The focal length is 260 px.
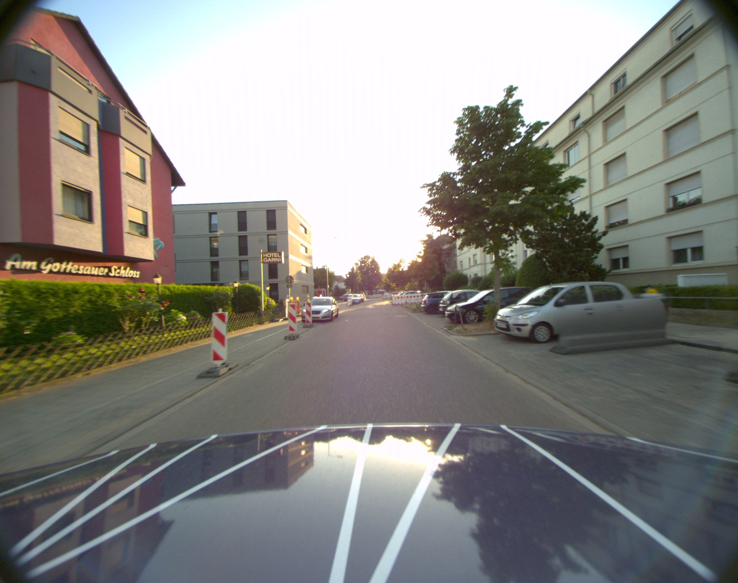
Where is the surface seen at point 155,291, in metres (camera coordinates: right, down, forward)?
(-9.06, -0.11, 10.94)

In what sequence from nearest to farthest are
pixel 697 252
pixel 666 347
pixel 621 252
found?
pixel 666 347, pixel 697 252, pixel 621 252

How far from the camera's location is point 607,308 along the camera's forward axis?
230 inches

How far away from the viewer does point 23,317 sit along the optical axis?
22.1 feet

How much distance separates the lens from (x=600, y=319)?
5785 mm

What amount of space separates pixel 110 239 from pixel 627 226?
94.5 ft

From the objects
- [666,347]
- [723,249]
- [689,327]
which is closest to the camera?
[666,347]

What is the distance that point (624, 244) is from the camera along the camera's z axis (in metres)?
17.0

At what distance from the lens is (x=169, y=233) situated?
656 inches

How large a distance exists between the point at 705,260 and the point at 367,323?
17120mm

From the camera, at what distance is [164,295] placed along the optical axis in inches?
440

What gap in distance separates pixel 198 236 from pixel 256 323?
75.2ft

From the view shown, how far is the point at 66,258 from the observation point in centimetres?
1084

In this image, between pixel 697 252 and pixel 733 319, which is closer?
pixel 733 319

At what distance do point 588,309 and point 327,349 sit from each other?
6.68 m

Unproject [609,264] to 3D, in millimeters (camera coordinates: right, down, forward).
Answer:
(16910, -2117, 18325)

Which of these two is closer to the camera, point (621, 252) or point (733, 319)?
point (733, 319)

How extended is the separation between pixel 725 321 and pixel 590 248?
38.9ft

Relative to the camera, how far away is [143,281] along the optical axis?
14533mm

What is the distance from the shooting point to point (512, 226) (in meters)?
8.27

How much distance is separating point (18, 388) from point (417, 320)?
13562 millimetres

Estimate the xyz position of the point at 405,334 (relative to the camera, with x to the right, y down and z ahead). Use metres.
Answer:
(1.37, 1.58, 10.23)

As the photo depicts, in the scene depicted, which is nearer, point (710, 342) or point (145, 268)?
point (710, 342)
